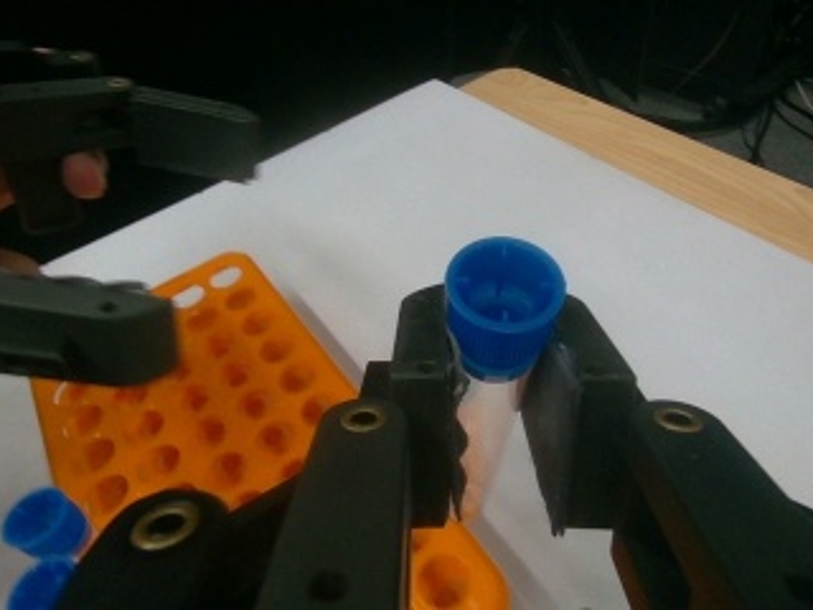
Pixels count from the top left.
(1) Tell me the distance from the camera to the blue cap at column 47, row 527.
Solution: About 15.0 centimetres
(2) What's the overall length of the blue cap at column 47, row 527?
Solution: About 2.0 centimetres
